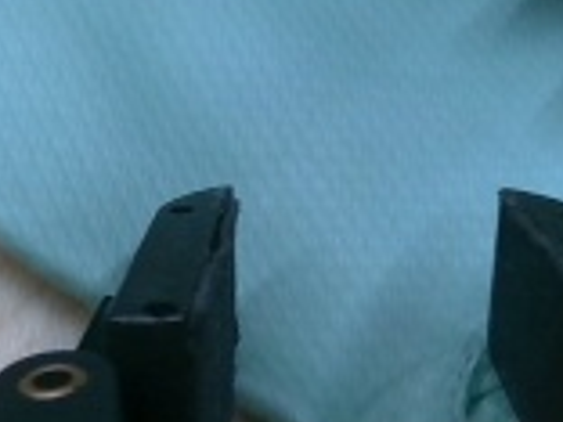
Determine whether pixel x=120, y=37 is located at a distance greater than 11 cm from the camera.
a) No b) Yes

b) Yes

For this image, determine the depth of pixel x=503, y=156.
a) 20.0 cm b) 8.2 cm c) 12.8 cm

c) 12.8 cm

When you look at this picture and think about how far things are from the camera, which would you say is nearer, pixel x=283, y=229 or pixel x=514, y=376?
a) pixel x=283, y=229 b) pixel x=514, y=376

b) pixel x=514, y=376

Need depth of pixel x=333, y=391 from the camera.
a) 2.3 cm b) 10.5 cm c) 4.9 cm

b) 10.5 cm

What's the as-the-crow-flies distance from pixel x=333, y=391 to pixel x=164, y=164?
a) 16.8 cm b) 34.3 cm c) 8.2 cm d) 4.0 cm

d) 4.0 cm

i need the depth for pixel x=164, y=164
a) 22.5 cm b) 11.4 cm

b) 11.4 cm

